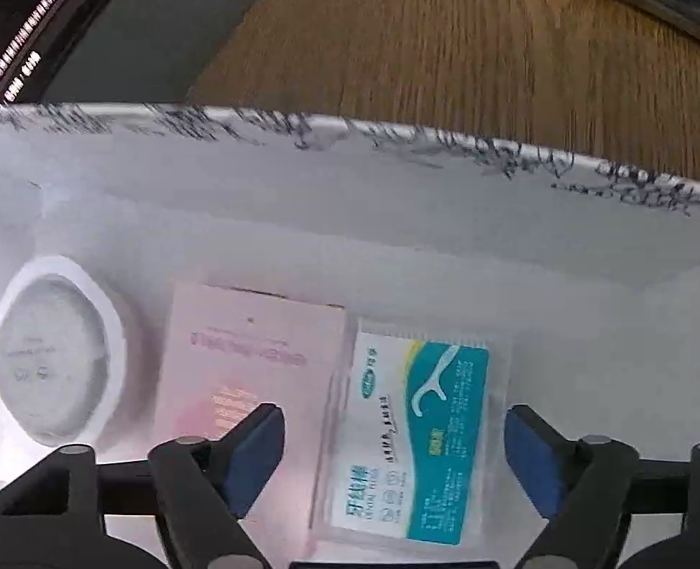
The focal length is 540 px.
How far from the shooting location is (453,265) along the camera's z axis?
0.197m

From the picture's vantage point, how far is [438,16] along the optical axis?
0.231 meters

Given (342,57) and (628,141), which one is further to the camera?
(342,57)

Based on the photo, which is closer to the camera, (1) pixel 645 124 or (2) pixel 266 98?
(1) pixel 645 124

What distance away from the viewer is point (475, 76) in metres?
0.220

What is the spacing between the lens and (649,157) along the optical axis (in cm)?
19.5

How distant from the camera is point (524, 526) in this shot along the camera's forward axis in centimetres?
17.6

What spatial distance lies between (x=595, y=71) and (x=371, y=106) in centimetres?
10.3

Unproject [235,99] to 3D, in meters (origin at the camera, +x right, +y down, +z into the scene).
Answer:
(-0.057, -0.090, 0.248)

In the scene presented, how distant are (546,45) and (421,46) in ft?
0.190

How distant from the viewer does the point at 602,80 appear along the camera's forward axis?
0.675 feet

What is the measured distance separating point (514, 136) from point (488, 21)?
63 millimetres

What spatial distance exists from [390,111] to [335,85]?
0.030 m

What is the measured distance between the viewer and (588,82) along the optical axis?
20.7 cm

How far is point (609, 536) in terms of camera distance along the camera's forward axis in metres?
0.062

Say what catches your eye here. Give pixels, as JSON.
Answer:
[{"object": "box", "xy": [351, 241]}]

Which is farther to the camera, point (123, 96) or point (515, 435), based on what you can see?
point (123, 96)

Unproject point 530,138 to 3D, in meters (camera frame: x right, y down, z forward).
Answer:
(0.075, -0.061, 0.209)
